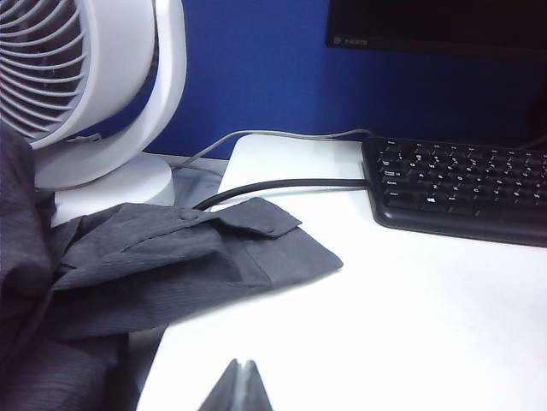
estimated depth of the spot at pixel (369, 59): 505 millimetres
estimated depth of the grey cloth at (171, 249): 225 millimetres
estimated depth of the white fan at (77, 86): 292 millimetres
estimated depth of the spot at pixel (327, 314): 248 millimetres
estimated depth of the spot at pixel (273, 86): 533 millimetres
